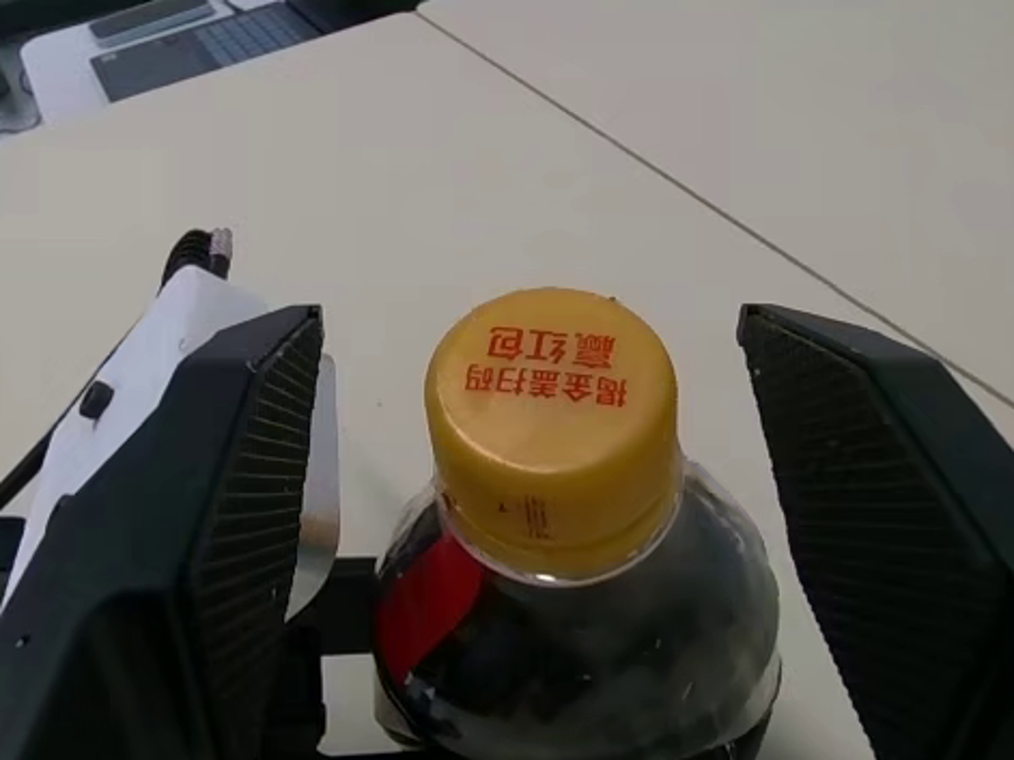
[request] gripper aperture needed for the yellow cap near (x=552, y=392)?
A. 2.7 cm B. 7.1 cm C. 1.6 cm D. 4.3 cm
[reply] A
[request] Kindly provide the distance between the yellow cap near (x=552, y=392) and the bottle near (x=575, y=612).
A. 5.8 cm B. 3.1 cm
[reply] B
